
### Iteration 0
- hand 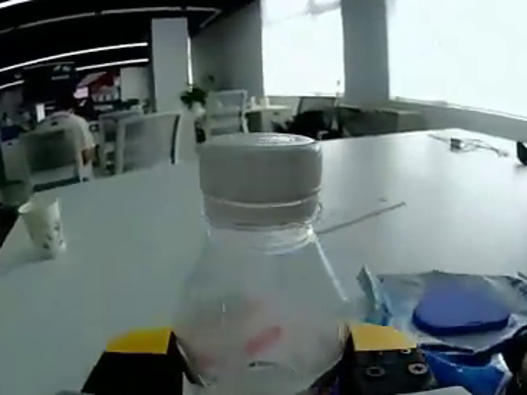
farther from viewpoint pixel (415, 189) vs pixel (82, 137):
Pixel (82, 137).
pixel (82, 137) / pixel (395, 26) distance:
2.9 m.

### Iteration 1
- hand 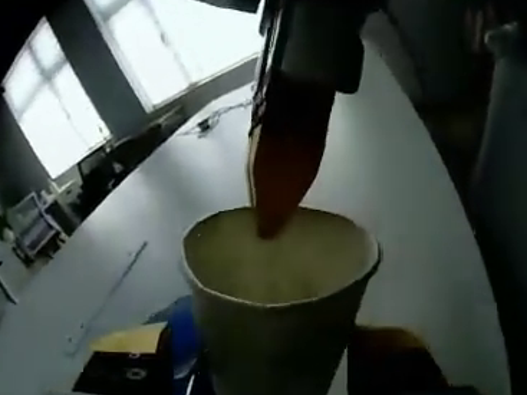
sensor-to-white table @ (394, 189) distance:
0.4 m.
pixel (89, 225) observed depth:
1.0 m.
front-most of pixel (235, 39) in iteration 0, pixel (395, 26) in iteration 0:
Pixel (395, 26) in iteration 0.
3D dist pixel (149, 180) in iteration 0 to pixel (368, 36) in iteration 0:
2.9 m.
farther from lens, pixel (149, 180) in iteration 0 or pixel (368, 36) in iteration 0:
Pixel (368, 36) in iteration 0.
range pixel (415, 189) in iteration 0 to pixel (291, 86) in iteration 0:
3.7 m.
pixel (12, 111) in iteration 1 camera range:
3.2 m.
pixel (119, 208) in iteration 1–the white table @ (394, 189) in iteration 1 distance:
0.9 m.
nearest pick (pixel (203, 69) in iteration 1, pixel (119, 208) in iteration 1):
Pixel (119, 208) in iteration 1.
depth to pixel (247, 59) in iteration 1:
2.3 m.
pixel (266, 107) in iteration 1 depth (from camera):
0.1 m.
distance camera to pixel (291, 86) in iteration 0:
4.0 m.
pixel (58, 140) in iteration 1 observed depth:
3.3 m.
